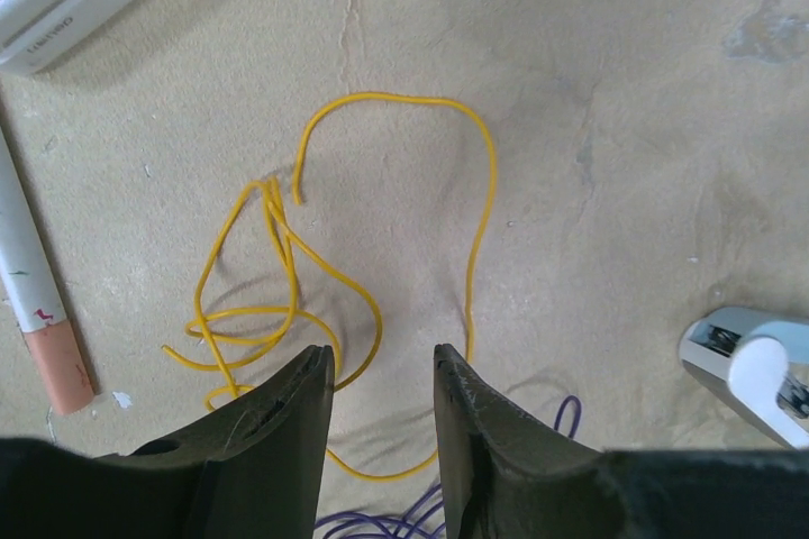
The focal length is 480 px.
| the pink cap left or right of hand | left |
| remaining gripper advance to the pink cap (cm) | 0.6 |
